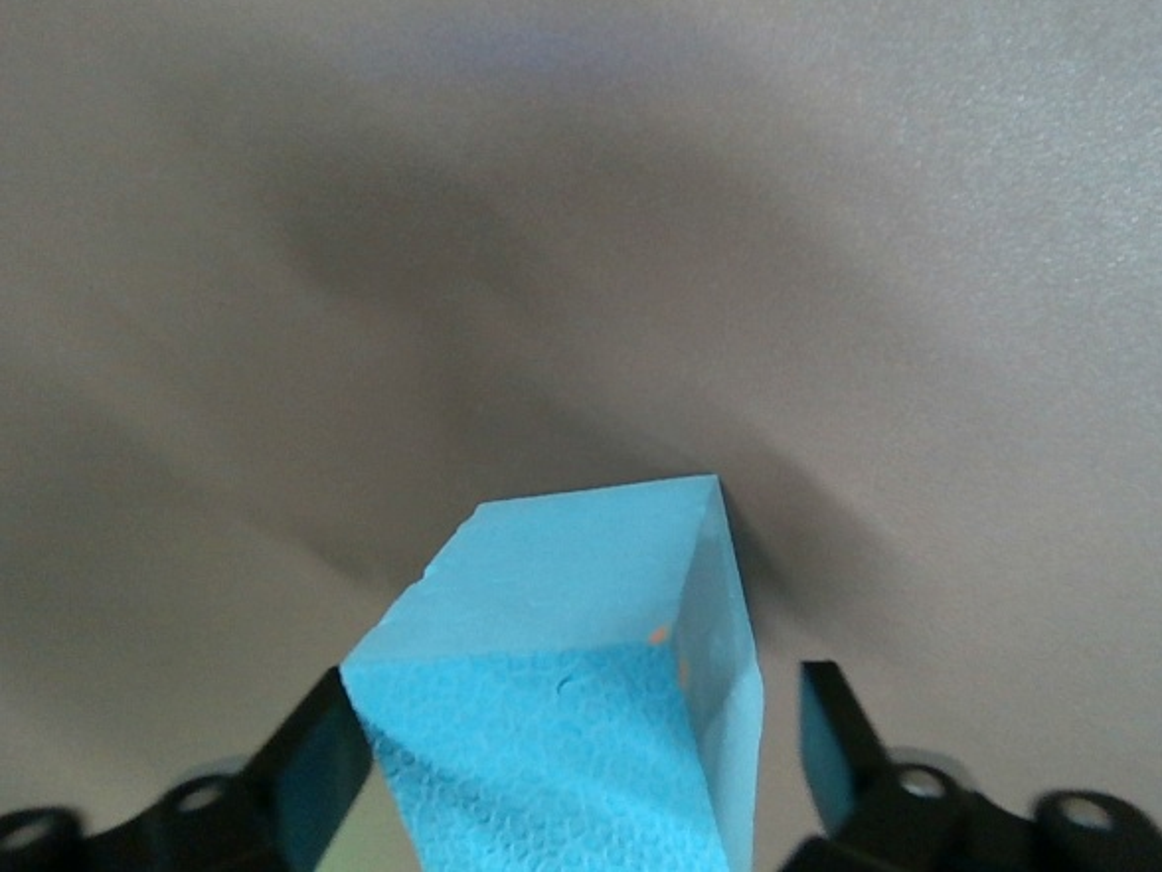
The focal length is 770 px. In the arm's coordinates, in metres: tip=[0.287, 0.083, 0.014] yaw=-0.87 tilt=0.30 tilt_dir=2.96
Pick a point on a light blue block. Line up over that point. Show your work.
Light blue block: pixel (574, 685)
Going straight down, the gripper lands at: (587, 679)
Offset right in the image ~ 0.011 m
Offset up in the image ~ 0.031 m
Image right, in the arm's axes = (cos(yaw), sin(yaw)) = (cos(-0.87), sin(-0.87)) = (0.645, -0.764)
Image up, in the arm's axes = (-sin(yaw), cos(yaw)) = (0.764, 0.645)
Move = offset right * image right + offset up * image up = 0.011 * (0.645, -0.764) + 0.031 * (0.764, 0.645) = (0.031, 0.012) m
Target = tip + move = (0.287, 0.083) + (0.031, 0.012) = (0.318, 0.095) m
Length of the move = sqrt(0.031**2 + 0.012**2) = 0.033 m
Lined up before moving (within 0.02 m)? 0.033 >= 0.02, so no
